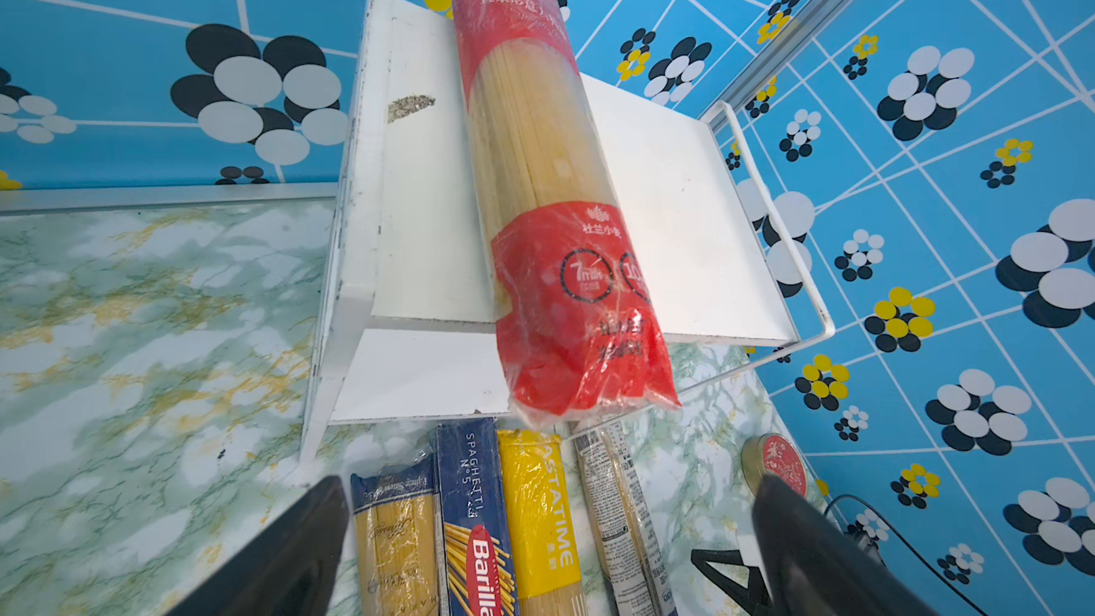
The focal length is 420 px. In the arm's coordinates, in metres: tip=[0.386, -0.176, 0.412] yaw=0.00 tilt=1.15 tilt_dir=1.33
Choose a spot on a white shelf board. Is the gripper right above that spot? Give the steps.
White shelf board: at (714, 291)
Where the gripper would land: (339, 564)
Error right in the picture ~ 0.156 m
Error up in the picture ~ 0.128 m
Picture right, in the arm's axes = (cos(yaw), sin(yaw)) = (cos(0.00), sin(0.00)) = (1.000, 0.000)
Picture up, in the arm's axes = (-sin(yaw), cos(yaw)) = (0.000, 1.000)
Move = error right * picture right + error up * picture up = 0.156 * (1.000, 0.000) + 0.128 * (0.000, 1.000) = (0.156, 0.128) m
Target = tip + move = (0.386, -0.176) + (0.156, 0.128) = (0.542, -0.048) m
Length of the move = sqrt(0.156**2 + 0.128**2) = 0.202 m
Lined up (within 0.02 m)? 0.202 >= 0.02, so no
